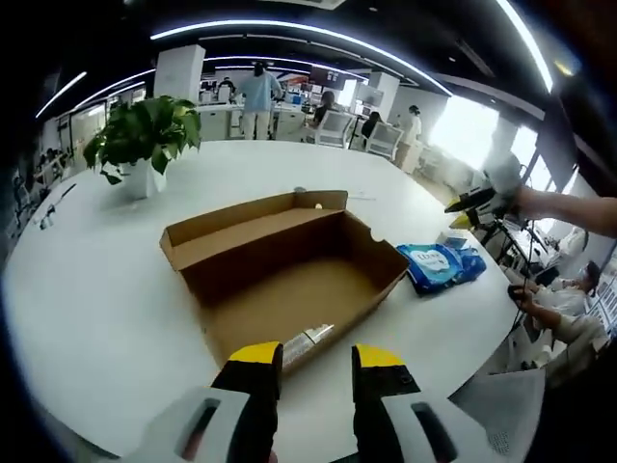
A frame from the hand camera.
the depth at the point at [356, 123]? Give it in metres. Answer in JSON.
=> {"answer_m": 3.023}
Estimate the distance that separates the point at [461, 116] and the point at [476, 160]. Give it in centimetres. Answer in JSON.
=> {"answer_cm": 113.3}
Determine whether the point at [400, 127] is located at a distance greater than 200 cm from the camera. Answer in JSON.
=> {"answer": true}
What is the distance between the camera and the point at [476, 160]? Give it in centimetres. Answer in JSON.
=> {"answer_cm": 293.8}
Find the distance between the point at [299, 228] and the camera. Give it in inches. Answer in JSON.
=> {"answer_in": 12.1}
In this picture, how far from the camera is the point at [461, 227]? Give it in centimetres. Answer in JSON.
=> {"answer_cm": 32.4}
